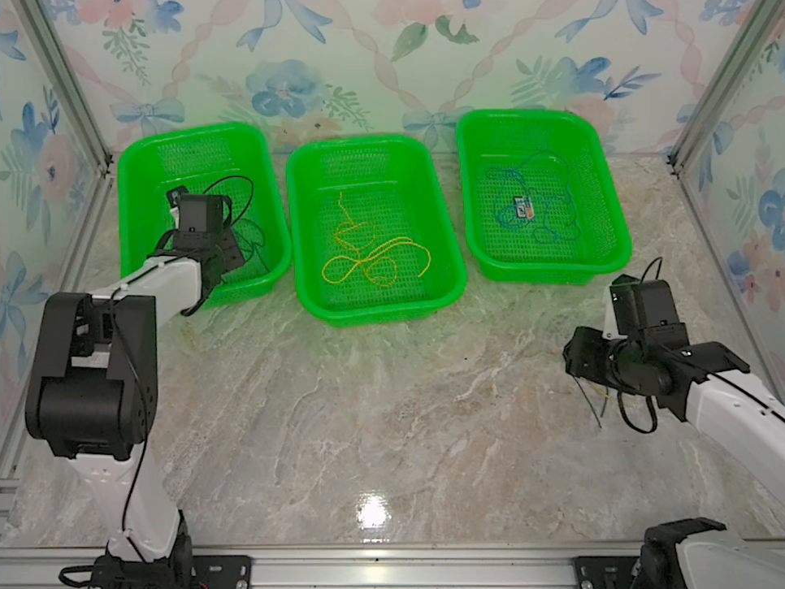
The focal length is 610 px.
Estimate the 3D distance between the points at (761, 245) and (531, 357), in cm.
45.5
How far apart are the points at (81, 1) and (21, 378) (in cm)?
62.7
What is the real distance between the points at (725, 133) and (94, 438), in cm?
115.9
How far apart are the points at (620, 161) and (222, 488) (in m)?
0.964
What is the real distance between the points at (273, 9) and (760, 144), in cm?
86.3
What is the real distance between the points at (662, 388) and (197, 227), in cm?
57.2
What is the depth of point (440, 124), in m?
1.209
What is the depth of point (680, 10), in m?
1.025
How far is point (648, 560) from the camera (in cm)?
67.8
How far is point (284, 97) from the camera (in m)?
1.162
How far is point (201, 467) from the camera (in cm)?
85.0
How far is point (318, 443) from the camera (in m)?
0.876
